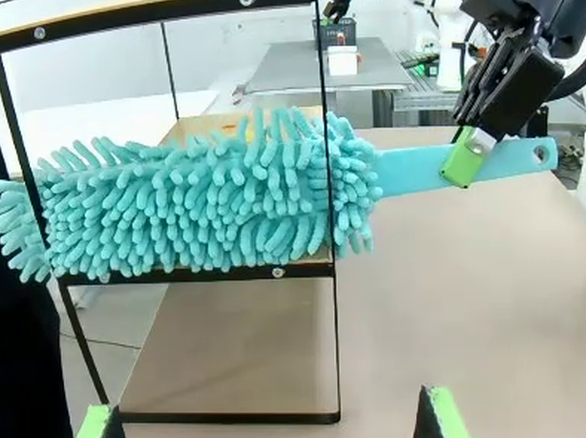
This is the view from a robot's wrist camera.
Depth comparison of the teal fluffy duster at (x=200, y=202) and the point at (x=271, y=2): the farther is the teal fluffy duster at (x=200, y=202).
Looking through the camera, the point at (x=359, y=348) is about 51.8cm away.
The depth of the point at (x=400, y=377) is 47.5cm.
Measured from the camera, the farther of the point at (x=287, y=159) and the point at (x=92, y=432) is the point at (x=287, y=159).
